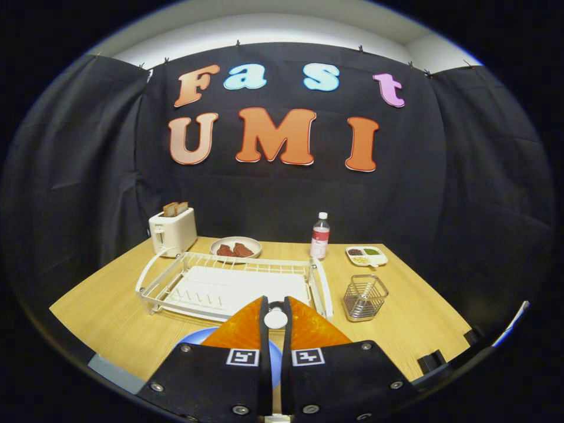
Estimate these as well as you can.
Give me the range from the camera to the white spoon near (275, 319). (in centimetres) approx. 9.8 centimetres
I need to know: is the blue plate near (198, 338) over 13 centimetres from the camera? yes
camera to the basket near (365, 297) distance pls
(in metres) approx. 0.326 metres
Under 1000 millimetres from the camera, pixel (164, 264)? yes
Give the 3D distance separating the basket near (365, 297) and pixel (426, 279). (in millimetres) approx. 837 millimetres
